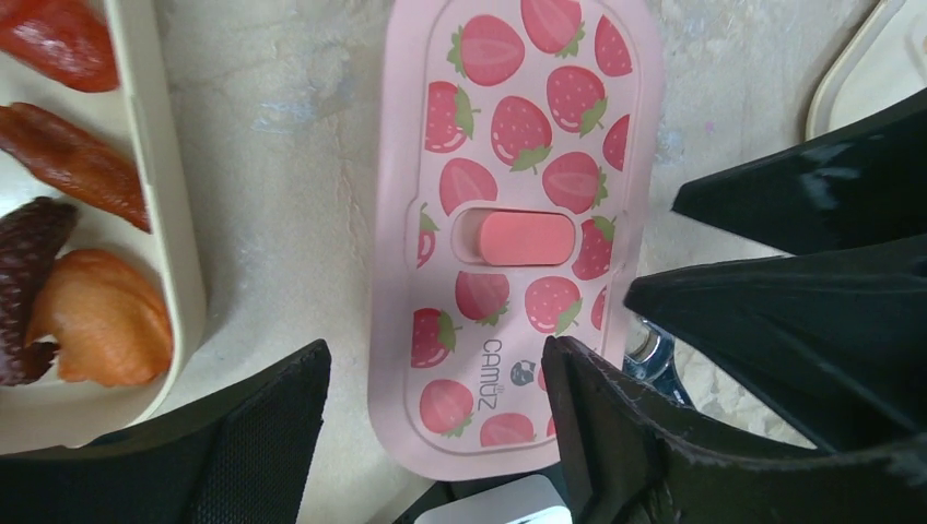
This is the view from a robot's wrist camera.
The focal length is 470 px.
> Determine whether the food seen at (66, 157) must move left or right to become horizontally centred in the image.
Right
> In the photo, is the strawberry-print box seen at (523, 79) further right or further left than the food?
Right
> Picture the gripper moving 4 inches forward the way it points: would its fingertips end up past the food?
Yes
